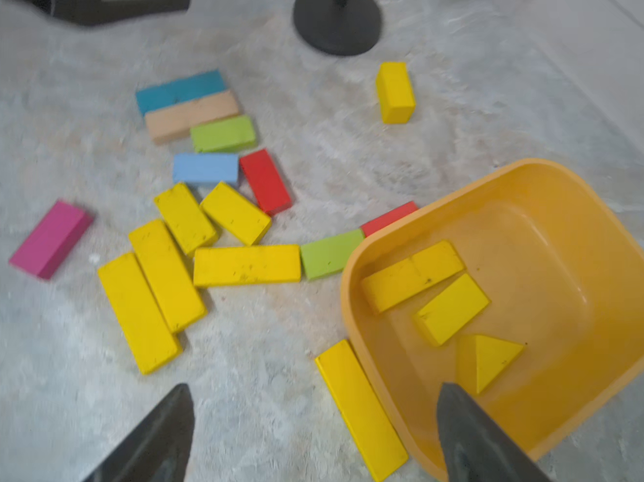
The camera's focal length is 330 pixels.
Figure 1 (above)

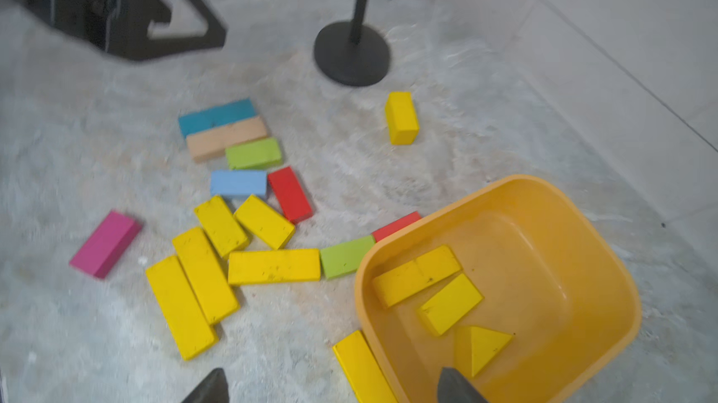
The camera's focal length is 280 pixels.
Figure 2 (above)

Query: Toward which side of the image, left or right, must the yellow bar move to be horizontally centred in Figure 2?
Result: right
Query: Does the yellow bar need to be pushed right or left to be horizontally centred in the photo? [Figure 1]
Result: right
